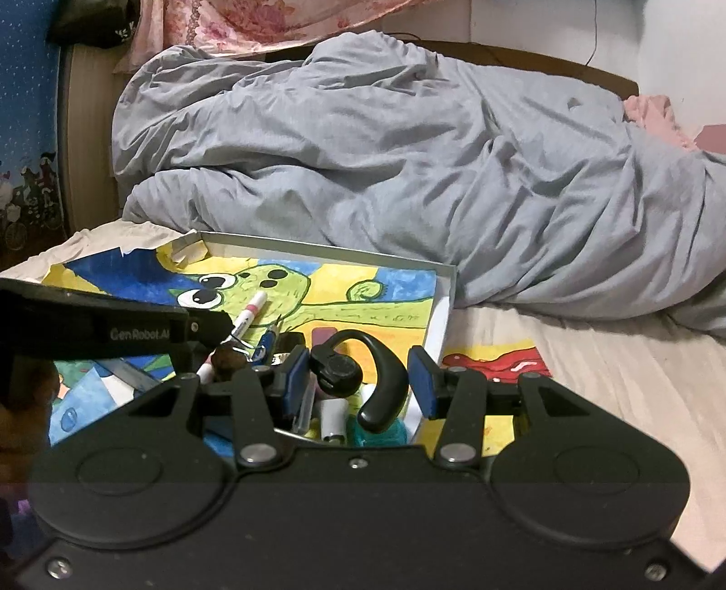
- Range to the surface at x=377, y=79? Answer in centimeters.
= 50.2
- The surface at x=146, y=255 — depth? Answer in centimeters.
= 35.2
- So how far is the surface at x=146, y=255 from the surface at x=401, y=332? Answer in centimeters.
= 31.1
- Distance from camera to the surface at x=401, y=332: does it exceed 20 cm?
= yes
